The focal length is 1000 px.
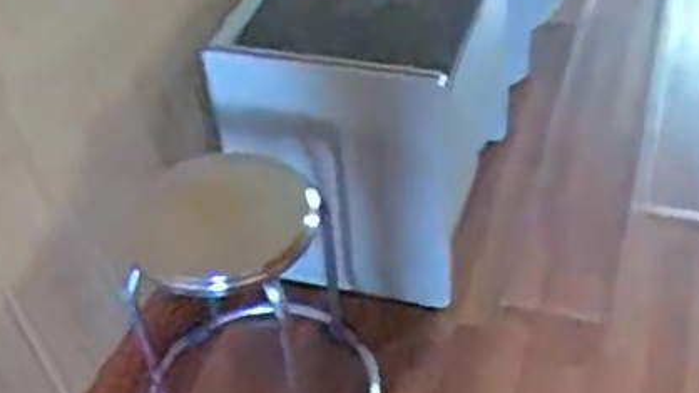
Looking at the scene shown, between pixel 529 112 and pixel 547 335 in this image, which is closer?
pixel 547 335

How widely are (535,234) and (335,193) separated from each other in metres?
0.44

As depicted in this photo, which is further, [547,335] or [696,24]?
[696,24]

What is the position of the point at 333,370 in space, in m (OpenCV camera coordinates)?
(-0.027, 0.296, 1.711)

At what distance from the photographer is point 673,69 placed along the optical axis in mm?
2187

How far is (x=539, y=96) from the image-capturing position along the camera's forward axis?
206.0cm

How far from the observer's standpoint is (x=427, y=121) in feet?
4.86

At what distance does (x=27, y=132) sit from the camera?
5.484ft

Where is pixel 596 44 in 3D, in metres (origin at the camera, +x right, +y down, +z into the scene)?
(0.545, -0.336, 2.204)

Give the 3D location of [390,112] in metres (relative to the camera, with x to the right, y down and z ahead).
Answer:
(0.060, -0.122, 1.468)

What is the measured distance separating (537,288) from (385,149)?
456mm

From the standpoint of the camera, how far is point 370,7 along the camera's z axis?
1.72 m

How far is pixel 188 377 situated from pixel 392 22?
0.70m

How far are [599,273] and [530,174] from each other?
0.23 meters

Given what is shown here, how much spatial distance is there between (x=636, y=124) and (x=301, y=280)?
812 mm

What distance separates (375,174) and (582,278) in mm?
485

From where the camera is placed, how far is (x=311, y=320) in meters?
1.71

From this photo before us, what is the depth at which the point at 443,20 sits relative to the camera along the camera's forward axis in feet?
5.71

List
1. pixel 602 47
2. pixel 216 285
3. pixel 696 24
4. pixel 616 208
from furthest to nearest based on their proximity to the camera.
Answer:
1. pixel 696 24
2. pixel 602 47
3. pixel 616 208
4. pixel 216 285

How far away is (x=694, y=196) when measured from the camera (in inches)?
71.80

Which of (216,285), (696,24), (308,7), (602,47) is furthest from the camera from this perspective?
(696,24)

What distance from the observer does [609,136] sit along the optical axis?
2.02 metres
